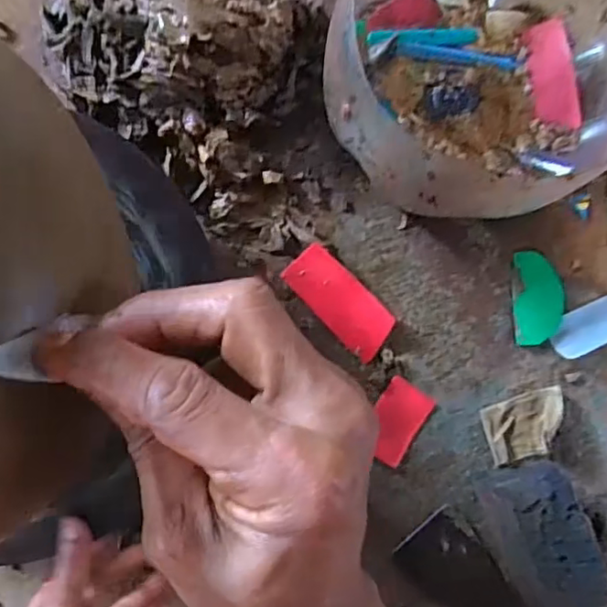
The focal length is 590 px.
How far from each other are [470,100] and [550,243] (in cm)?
14.8

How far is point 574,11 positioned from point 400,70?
0.152 metres

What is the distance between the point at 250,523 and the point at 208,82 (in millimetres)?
428

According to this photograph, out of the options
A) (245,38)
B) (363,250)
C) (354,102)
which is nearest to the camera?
(354,102)

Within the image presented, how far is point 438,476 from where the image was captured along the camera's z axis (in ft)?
1.768

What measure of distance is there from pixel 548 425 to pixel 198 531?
1.495 ft

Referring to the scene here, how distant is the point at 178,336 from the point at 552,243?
0.482 meters

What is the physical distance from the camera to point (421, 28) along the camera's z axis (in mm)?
570

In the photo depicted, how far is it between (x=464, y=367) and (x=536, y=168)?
0.181m

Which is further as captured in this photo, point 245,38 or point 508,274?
point 508,274

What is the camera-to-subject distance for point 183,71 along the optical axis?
0.497 metres

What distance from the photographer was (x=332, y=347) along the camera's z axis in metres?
0.542

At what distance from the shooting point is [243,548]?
16.5 cm

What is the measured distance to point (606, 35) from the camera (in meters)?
0.561

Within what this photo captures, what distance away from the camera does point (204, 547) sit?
170 millimetres

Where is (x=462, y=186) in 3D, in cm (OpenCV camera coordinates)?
(11.0, -8.0, 45.4)

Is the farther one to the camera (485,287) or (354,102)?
(485,287)

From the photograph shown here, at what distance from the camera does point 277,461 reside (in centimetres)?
15.7

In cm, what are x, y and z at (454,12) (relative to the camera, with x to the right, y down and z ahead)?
(12.7, -25.2, 57.8)

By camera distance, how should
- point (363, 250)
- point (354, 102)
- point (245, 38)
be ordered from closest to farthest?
point (354, 102) → point (245, 38) → point (363, 250)

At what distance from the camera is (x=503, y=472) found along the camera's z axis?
53.9 cm

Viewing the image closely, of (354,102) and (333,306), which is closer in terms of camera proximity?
(354,102)

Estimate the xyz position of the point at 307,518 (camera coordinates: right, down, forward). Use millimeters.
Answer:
(1, 60, 158)
